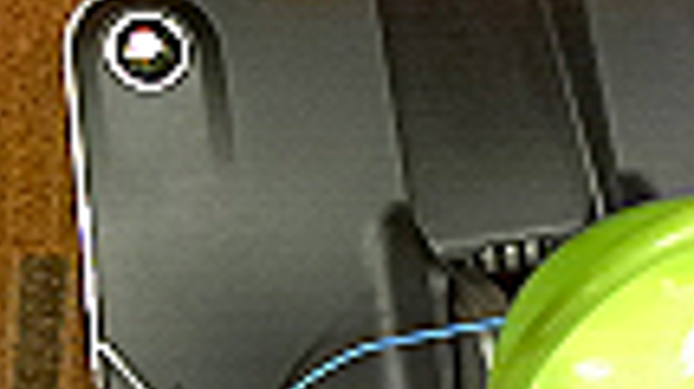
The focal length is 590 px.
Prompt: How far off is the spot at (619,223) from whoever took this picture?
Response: 5in.

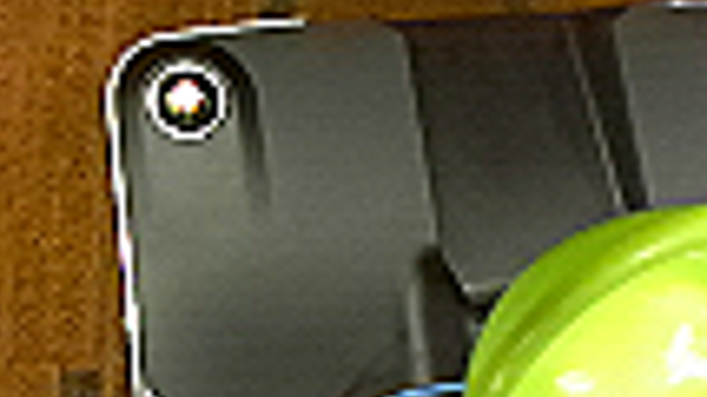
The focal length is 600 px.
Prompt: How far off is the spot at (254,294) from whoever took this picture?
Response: 16in.

